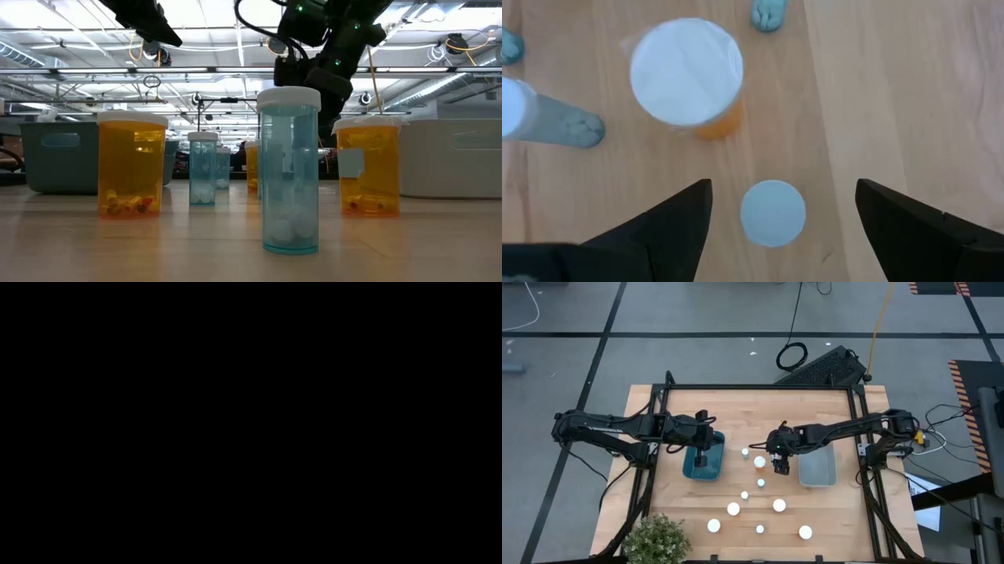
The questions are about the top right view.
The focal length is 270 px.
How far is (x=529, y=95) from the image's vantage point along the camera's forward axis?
0.361ft

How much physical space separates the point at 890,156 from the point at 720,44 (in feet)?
0.414

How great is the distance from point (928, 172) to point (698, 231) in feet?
0.491

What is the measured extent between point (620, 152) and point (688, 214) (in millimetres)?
108

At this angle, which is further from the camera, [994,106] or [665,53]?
[994,106]

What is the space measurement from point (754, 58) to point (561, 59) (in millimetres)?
126

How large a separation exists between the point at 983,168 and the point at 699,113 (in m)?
0.181

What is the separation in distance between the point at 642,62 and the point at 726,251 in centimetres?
11.5

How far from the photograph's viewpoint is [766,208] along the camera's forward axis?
10.0 cm

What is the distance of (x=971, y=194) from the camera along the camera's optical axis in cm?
16.2

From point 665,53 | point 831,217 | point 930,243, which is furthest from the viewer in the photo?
point 831,217

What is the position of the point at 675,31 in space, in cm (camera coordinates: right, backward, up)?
(-3.1, -10.5, 4.3)

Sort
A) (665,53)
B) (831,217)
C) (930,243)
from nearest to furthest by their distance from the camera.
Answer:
1. (930,243)
2. (665,53)
3. (831,217)

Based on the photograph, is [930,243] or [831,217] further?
[831,217]

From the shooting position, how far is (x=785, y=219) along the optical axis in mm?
100

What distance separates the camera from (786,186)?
101 mm

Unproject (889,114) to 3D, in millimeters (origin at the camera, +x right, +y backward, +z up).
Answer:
(88, -168, 17)

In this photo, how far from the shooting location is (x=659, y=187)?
16.3 centimetres

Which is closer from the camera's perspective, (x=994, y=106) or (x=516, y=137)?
(x=516, y=137)

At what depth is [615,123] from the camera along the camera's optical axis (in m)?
0.168

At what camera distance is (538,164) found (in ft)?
0.540

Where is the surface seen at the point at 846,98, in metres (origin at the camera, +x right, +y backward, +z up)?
(0.061, -0.170, 0.028)

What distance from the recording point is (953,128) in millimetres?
167
